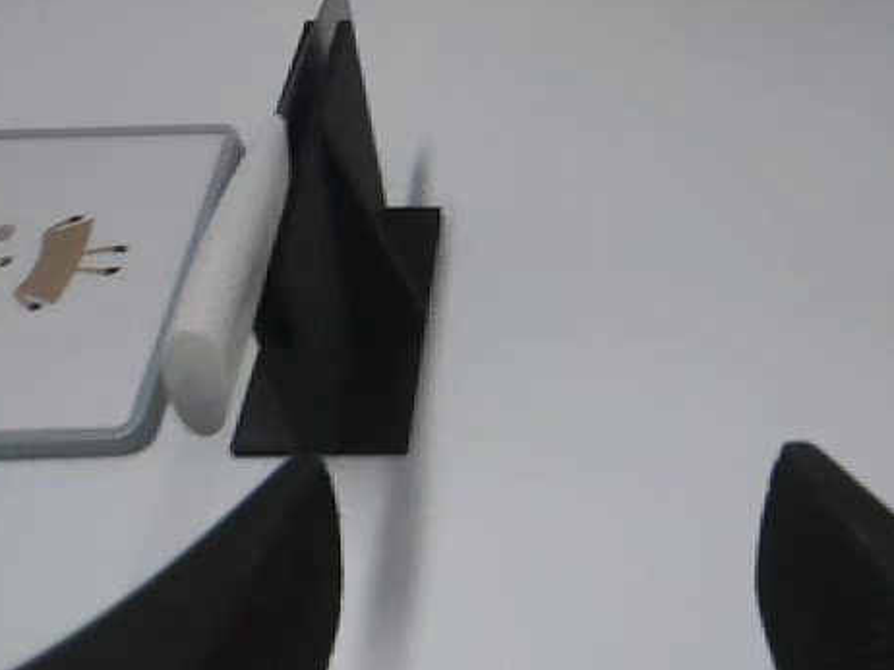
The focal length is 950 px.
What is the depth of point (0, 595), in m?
0.38
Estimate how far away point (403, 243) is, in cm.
49.9
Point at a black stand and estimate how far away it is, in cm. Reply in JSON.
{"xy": [349, 287], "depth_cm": 42.7}
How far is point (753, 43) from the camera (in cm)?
61.6
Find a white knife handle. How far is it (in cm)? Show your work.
Location: (219, 301)
Opposite edges: (194, 262), (263, 282)
Size in pixels = sqrt((263 - 194)^2 + (282 - 262)^2) = 72 px
Actual size ≈ 2.3 cm
Distance = focal length * actual size / size in pixels = 950 * 2.3 / 72 = 30.3 cm
